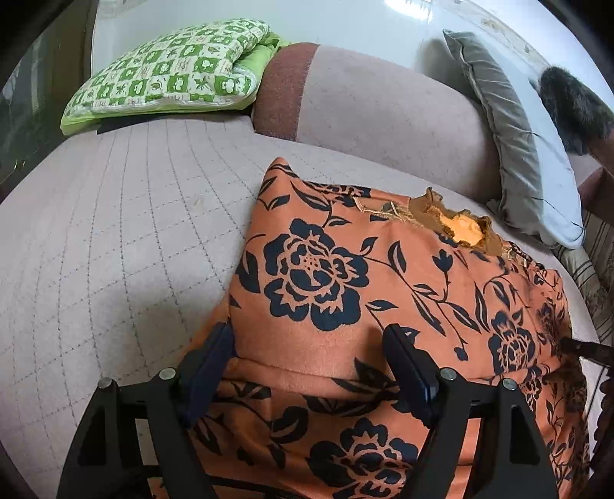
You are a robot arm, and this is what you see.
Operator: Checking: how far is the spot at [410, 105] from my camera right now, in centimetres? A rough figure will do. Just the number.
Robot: 36
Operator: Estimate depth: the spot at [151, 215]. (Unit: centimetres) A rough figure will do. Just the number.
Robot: 21
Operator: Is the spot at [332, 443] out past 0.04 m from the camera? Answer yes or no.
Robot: yes
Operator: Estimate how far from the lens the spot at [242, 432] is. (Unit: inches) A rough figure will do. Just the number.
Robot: 4
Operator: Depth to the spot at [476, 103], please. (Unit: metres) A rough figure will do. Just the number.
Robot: 0.33
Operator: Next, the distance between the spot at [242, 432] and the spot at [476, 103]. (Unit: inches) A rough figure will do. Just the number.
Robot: 26
